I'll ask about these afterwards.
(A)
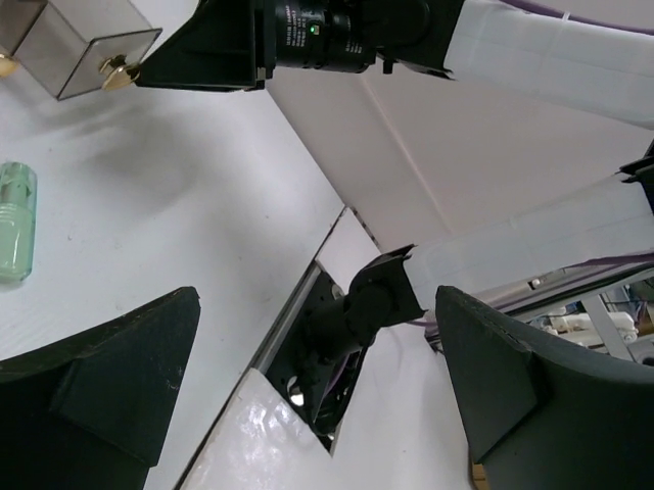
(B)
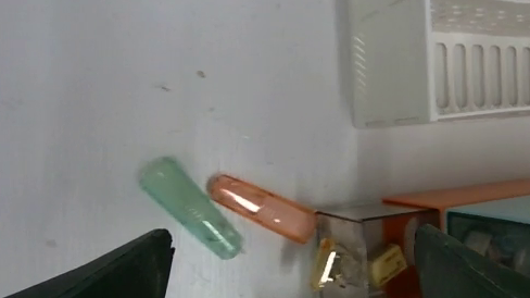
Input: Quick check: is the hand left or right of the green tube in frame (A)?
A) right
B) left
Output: A) right
